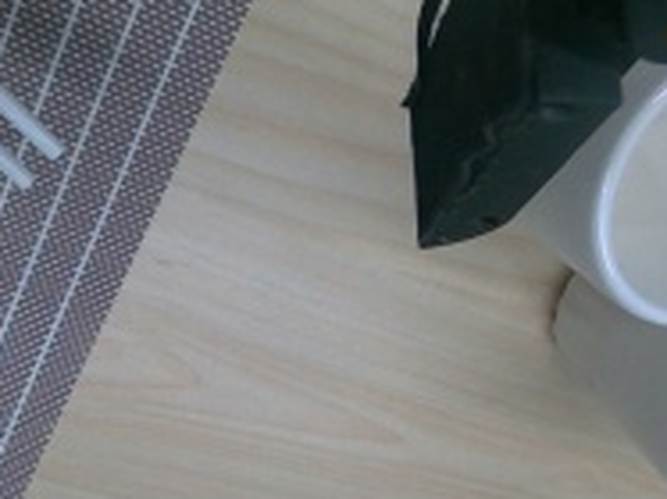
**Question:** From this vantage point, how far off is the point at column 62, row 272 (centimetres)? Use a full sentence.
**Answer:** The image puts the point at column 62, row 272 at a depth of 20.3 centimetres.

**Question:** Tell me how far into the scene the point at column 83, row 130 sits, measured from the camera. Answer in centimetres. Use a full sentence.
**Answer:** Looking through the camera, the point at column 83, row 130 is about 18.9 centimetres away.

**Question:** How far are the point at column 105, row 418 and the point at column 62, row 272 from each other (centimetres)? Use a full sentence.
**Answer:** The 3D distance between the point at column 105, row 418 and the point at column 62, row 272 comes to 5.1 centimetres.

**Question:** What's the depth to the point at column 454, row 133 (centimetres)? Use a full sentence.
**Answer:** From the look of it, the point at column 454, row 133 is 8.3 centimetres from the camera.

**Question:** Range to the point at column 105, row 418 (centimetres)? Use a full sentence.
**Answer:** The range from the camera to the point at column 105, row 418 is 22.6 centimetres.

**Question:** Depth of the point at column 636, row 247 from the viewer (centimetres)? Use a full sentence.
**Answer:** The point at column 636, row 247 lies at roughly 18.8 centimetres from the camera.

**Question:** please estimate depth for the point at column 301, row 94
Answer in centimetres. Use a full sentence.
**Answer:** From the look of it, the point at column 301, row 94 is 20.1 centimetres from the camera.

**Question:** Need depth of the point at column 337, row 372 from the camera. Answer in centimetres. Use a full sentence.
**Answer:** The range from the camera to the point at column 337, row 372 is 24.2 centimetres.

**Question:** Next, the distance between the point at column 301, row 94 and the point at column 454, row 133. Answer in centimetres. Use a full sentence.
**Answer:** Between the point at column 301, row 94 and the point at column 454, row 133, the distance is 12.3 centimetres.

